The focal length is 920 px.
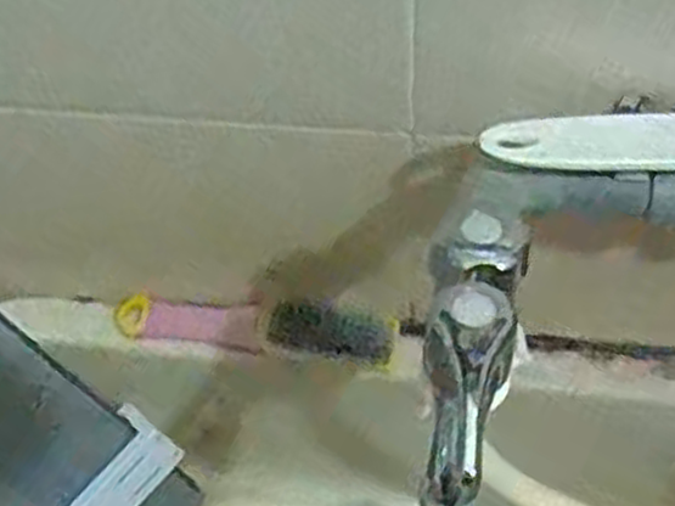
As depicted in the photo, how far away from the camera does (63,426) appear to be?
0.599 m

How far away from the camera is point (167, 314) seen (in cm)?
60.1

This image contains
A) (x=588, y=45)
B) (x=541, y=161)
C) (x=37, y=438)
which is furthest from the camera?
(x=588, y=45)

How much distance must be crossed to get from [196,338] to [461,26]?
0.301 meters

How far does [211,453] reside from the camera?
0.687 metres

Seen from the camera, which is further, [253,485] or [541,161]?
[253,485]

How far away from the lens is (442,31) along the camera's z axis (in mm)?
681

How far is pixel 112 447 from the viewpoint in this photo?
2.043ft

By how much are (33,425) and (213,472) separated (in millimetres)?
154

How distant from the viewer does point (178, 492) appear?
691mm

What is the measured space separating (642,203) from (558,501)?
16.2 centimetres

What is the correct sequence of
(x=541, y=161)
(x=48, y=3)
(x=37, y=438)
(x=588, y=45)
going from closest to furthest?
(x=541, y=161), (x=37, y=438), (x=588, y=45), (x=48, y=3)

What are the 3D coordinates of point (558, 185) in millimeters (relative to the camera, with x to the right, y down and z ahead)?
(92, -28, 382)

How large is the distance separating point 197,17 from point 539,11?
0.909 ft

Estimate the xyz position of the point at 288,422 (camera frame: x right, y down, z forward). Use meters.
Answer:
(-0.036, 0.127, 0.690)

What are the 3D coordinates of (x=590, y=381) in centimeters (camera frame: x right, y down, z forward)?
(16.0, 8.1, 58.0)

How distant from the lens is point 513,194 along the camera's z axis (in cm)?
38.5

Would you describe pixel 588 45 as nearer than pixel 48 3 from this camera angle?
Yes

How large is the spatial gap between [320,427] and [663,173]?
0.385 m

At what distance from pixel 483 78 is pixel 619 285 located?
0.602 feet

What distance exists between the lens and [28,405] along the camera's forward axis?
579 mm

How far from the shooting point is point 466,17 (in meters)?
0.680

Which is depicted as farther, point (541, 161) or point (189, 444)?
point (189, 444)
